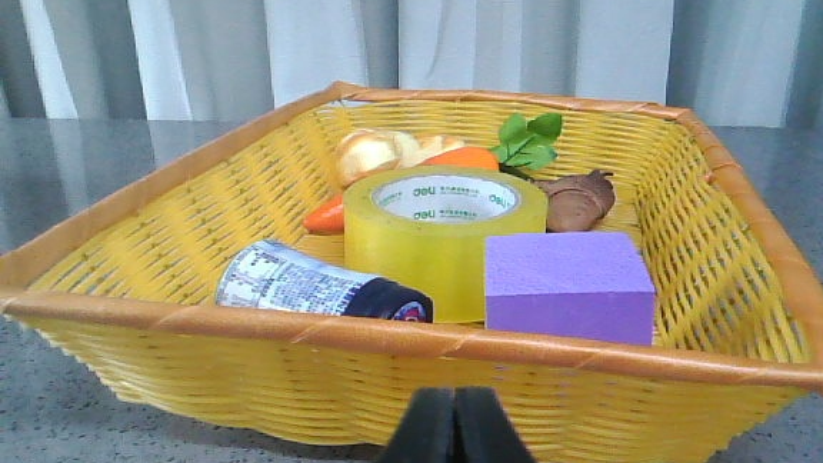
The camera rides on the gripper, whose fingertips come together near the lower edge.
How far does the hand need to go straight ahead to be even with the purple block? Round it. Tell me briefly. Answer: 0.15 meters more.
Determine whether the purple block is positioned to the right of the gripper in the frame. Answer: yes
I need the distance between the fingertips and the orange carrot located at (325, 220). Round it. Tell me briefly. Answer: 0.34 meters from the fingertips.
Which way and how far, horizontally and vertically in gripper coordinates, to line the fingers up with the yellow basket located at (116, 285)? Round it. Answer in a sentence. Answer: Move 0.14 meters left and 0.04 meters down.
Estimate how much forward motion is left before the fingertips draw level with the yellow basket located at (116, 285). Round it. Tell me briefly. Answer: Roughly 0.17 meters ahead of the tips.
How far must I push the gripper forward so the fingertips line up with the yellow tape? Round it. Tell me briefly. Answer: 0.22 meters from the fingertips.
